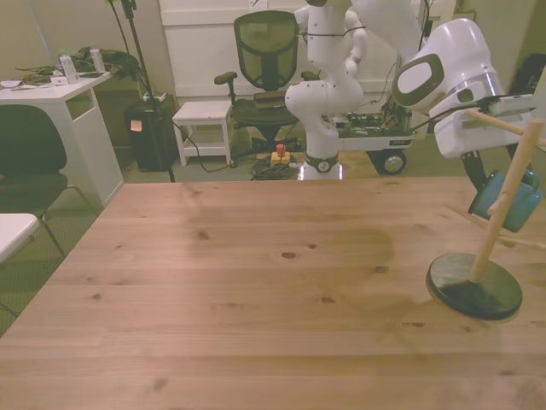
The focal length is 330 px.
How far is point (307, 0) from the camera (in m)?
0.854
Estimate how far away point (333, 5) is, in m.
0.872
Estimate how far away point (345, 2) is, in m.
0.864
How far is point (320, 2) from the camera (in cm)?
84.3
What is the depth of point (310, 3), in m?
0.859
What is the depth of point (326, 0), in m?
0.838
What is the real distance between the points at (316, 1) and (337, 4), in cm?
6.6
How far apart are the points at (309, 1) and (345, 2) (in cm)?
9.5
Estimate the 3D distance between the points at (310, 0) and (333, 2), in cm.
6.4
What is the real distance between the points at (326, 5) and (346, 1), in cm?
5.3
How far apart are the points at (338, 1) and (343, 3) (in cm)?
2.3
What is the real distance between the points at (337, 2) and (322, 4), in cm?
3.9
